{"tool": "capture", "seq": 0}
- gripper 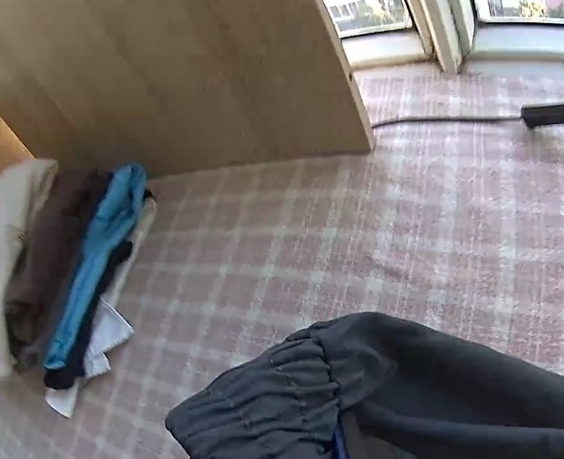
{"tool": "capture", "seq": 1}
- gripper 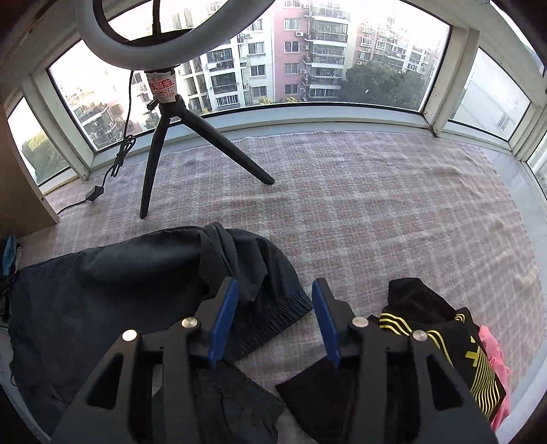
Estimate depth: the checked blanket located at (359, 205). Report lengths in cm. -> 28.6 cm.
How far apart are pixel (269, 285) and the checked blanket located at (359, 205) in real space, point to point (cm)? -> 17.4 cm.
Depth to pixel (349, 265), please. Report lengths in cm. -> 24.4 cm.
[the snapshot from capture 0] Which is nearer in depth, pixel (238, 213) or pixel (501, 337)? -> Pixel (501, 337).
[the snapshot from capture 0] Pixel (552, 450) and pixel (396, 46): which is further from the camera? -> Pixel (396, 46).
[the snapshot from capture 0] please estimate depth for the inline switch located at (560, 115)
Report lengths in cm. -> 25.9 cm.
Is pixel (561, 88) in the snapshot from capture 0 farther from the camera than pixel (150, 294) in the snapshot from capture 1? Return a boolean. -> True
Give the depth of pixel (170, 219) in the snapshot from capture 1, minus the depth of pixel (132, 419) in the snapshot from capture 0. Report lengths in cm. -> -4.8 cm.
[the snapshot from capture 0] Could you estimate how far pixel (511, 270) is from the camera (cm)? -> 24.2 cm.
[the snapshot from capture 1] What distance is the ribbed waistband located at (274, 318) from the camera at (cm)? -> 20.4 cm.
